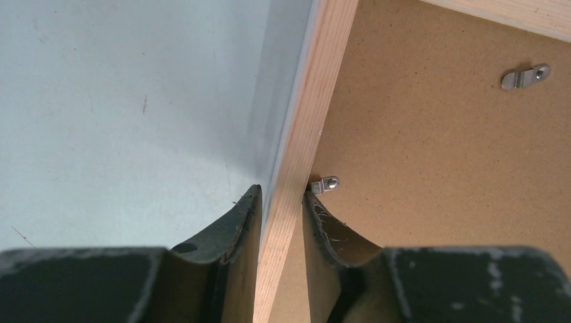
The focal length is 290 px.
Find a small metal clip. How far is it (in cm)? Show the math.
Position in the image: (518, 80)
Edge pixels: (502, 84), (549, 71)
Size in the image = √((549 - 502)² + (84 - 71)²) = 49 px
Actual size ≈ 2.4 cm
Distance from the camera = focal length × actual size / size in the image = 290 × 2.4 / 49 = 14.2 cm
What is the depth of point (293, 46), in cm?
13.2
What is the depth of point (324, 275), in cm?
7.3
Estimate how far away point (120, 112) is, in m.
0.139
